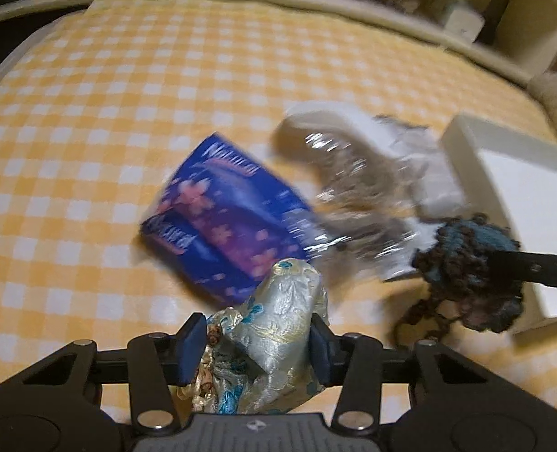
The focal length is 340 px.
[request] Note to self: check how much farther pixel column 93, row 52 is from the camera than pixel column 344, row 321.
[reply] Approx. 3.9 inches.
[request] Note to self: check how much farther pixel column 52, row 184 is from the camera than pixel column 364, row 419.
[reply] Approx. 7.3 inches.
[request] So is pixel column 6, row 187 further from the camera than 20 inches, would you say?
[reply] No.
[request] Compute the depth of pixel column 541, row 320 in camera coordinates.
[reply] Approx. 9.6 inches.
[request] Find the depth of pixel column 312, row 194.
[reply] Approx. 12.3 inches.
[request] Based on this photo, what's the distance between pixel column 364, row 419 and pixel column 6, row 187?
[reply] Approx. 12.5 inches.
